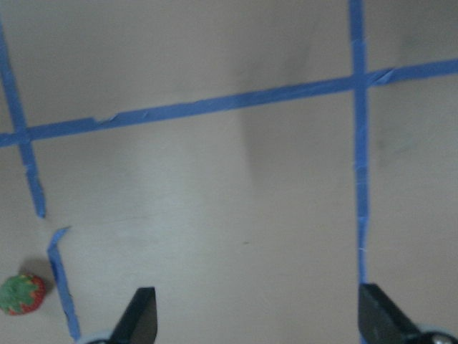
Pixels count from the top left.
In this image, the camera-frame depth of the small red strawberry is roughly 241 millimetres.
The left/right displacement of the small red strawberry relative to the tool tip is 163 millimetres to the left.
